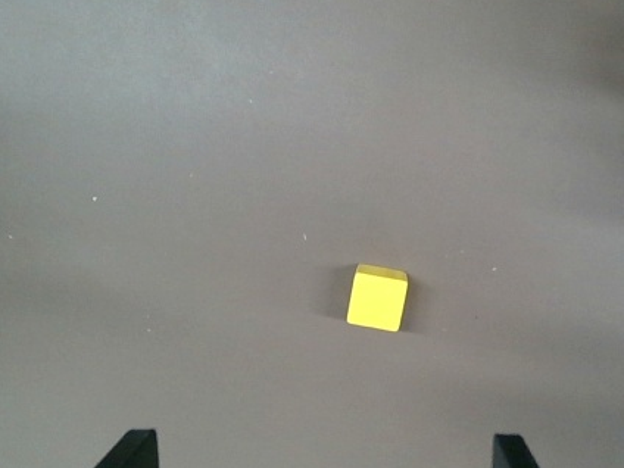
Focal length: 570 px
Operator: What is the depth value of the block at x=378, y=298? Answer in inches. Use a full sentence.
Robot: Looking through the camera, the block at x=378, y=298 is about 20.7in away.
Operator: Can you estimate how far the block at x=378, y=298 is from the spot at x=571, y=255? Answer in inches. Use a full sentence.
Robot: Taking depth into account, the spot at x=571, y=255 and the block at x=378, y=298 are 7.7in apart.
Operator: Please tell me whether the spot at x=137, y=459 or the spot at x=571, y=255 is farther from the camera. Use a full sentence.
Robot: Comparing the spot at x=571, y=255 and the spot at x=137, y=459, the more distant object is the spot at x=571, y=255.
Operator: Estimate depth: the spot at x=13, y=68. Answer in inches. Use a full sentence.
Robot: The distance from the camera to the spot at x=13, y=68 is 23.8in.
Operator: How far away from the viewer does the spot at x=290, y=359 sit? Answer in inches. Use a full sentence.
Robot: From the viewpoint of this photo, the spot at x=290, y=359 is 23.6in away.
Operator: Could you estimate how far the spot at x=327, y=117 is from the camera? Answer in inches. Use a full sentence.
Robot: As far as I can tell, the spot at x=327, y=117 is 22.0in from the camera.
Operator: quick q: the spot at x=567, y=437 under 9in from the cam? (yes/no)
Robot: No.
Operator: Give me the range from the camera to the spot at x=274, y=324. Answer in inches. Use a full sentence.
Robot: The distance between the lens and the spot at x=274, y=324 is 23.5in.
